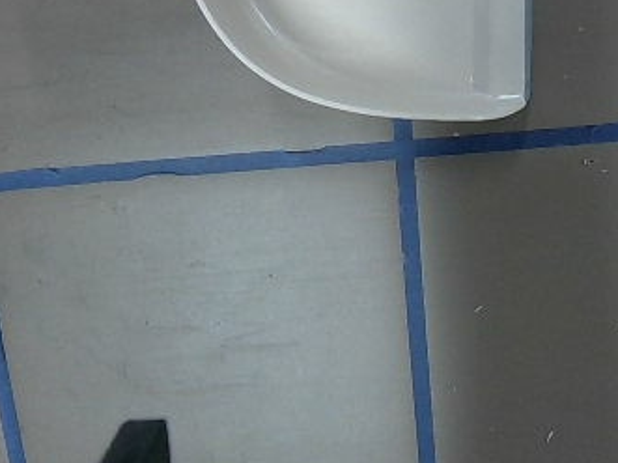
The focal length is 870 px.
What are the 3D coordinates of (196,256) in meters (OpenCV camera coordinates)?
(-0.061, 0.014, 0.482)

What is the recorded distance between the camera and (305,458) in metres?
0.50

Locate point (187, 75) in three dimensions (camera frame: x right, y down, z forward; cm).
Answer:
(-6.3, -8.1, 45.8)

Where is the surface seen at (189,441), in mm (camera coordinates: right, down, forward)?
(-68, 120, 509)

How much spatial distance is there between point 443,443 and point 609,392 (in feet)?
0.32

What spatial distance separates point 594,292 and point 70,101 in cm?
29.7

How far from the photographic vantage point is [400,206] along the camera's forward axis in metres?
0.46

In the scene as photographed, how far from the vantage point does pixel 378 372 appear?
487mm

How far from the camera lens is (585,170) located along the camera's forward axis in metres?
0.45

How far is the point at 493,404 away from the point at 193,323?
0.568ft

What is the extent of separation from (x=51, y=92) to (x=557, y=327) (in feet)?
0.98

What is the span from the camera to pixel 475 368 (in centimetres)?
48.0

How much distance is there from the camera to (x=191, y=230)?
47.9 centimetres

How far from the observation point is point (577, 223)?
17.87 inches

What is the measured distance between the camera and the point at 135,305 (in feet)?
1.62

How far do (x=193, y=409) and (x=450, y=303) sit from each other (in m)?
0.16

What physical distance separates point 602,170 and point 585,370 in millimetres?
112

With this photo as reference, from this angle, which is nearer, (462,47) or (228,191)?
(462,47)

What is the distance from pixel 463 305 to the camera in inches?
18.57

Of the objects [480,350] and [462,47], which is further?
[480,350]

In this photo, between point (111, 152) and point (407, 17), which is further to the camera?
point (111, 152)
